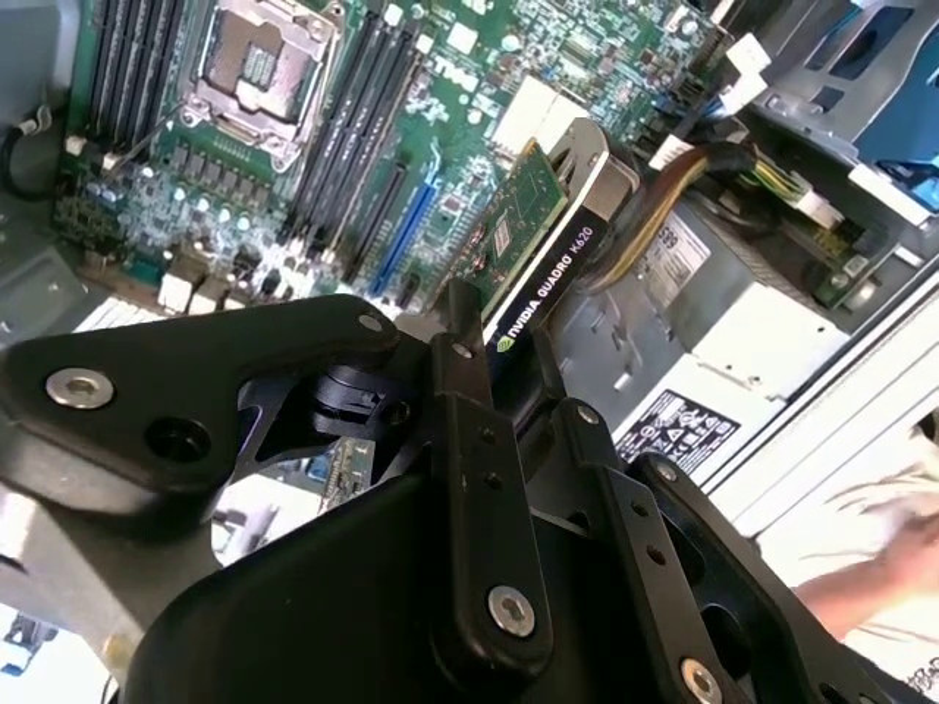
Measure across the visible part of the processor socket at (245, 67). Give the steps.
Real size ≈ 7.1 cm
Edge pixels: (197, 53), (324, 92)
Size in pixels = √((324 − 197)² + (92 − 53)²) = 133 px
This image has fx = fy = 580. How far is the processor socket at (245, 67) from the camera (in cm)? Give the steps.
Depth = focal length × real size / size in pixels = 580 × 7.1 / 133 = 31.0 cm
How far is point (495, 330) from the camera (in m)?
0.136
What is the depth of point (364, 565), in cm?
6.9
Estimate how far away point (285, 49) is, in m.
0.321
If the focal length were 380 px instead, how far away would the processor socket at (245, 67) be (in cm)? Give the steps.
Depth = focal length × real size / size in pixels = 380 × 7.1 / 133 = 20.3 cm
